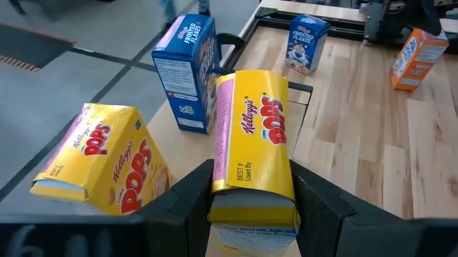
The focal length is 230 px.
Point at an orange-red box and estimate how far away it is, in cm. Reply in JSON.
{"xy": [425, 46], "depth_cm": 44.4}
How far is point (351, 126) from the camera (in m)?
0.478
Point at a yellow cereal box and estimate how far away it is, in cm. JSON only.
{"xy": [105, 171], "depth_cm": 14.8}
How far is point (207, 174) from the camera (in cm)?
8.8
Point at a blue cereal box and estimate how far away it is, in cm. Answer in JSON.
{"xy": [184, 52], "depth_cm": 21.1}
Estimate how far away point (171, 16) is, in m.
2.614
